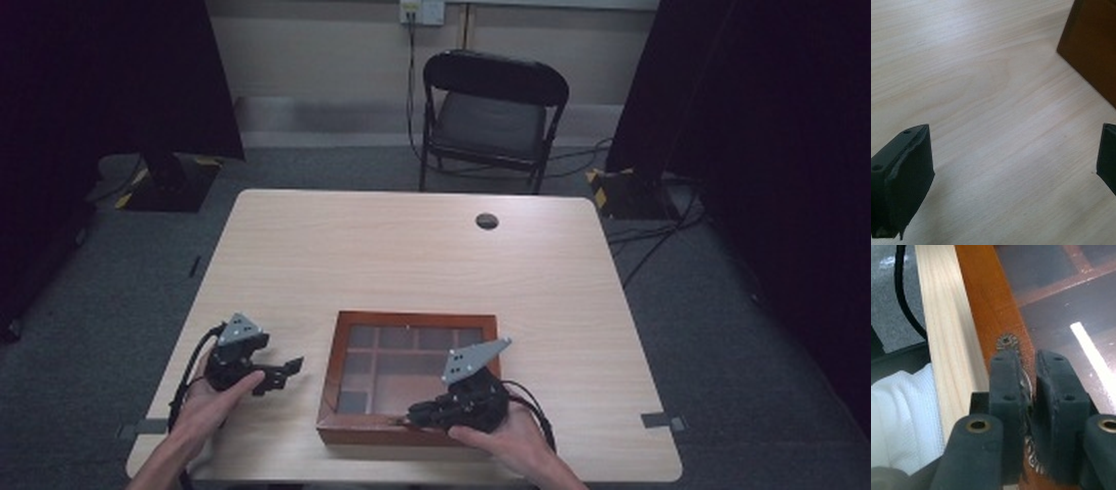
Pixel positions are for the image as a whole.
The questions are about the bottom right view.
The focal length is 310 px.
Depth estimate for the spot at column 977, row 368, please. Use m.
The spot at column 977, row 368 sits about 0.218 m away.
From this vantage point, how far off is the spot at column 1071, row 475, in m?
0.087 m, roughly.
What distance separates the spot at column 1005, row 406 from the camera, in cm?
About 8.2 cm from the camera.
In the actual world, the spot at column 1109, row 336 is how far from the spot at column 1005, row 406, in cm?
Looks like 11.0 cm.
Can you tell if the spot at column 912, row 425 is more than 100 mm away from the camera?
yes
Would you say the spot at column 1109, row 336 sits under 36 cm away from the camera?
yes
